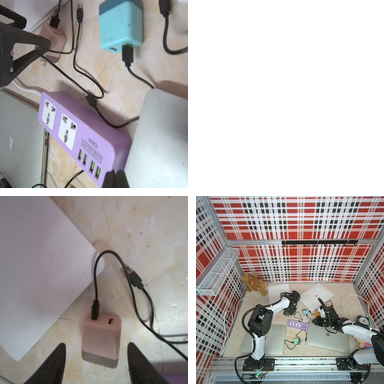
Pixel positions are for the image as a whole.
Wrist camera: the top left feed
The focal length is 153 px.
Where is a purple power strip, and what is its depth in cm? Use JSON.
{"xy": [82, 137], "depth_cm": 17.6}
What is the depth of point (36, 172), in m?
0.30
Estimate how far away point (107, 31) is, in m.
0.16
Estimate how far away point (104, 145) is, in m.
0.16
